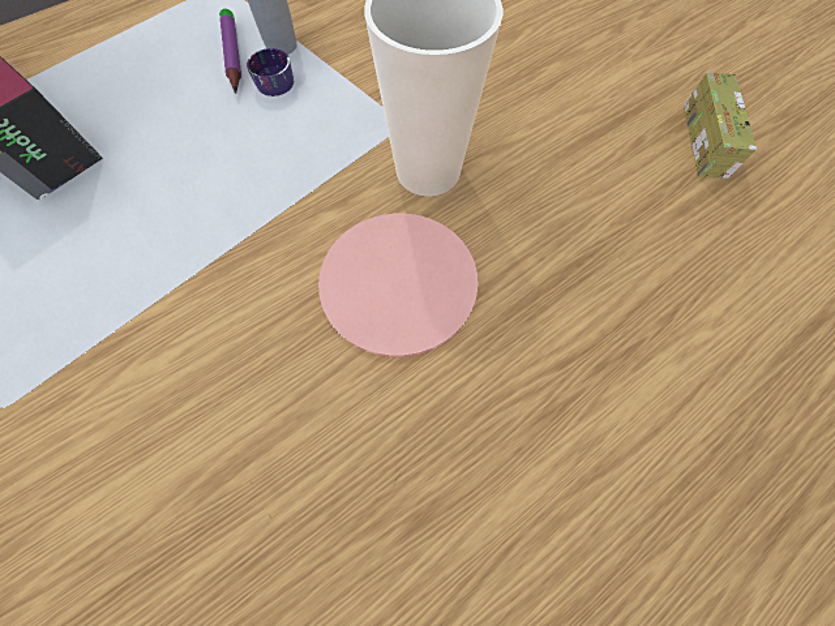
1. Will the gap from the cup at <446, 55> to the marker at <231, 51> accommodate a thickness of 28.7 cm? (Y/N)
N.
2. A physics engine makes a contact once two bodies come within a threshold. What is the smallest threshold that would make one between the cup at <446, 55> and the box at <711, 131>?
17.2 cm.
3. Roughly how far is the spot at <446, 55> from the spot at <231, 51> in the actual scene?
24.5 cm.
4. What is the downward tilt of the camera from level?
67 degrees.
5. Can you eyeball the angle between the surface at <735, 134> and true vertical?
90 degrees.
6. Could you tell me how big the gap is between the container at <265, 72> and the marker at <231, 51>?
1.1 cm.
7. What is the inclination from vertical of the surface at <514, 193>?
90 degrees.
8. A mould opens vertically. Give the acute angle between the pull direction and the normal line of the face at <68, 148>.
90 degrees.
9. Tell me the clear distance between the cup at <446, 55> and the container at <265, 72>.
11.4 cm.
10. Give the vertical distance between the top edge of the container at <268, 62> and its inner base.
1.3 cm.
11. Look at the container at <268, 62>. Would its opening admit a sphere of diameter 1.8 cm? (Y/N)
Y.
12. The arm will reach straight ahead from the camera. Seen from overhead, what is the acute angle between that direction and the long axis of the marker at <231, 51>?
14 degrees.
